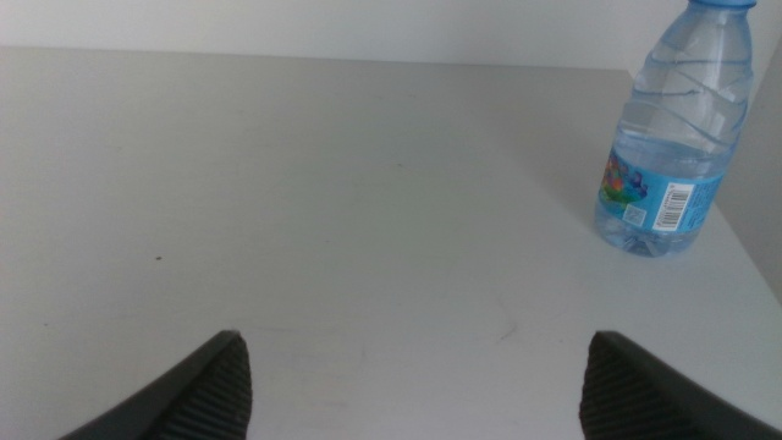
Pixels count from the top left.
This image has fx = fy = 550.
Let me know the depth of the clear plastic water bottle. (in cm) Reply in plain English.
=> About 29.8 cm from the camera.
